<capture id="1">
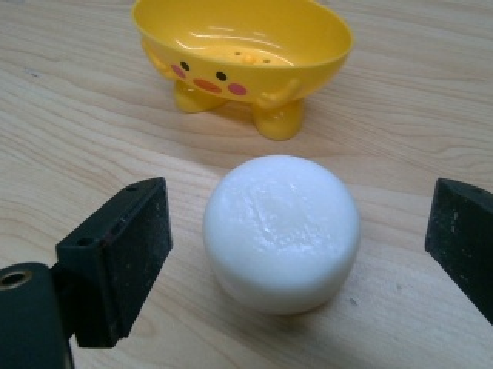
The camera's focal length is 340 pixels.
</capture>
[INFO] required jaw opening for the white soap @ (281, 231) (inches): 2.4
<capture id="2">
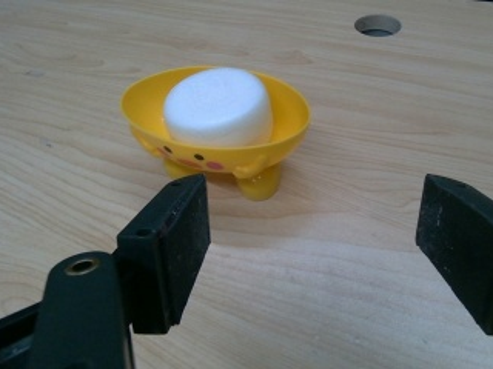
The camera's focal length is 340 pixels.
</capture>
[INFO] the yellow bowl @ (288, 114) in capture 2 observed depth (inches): 8.4
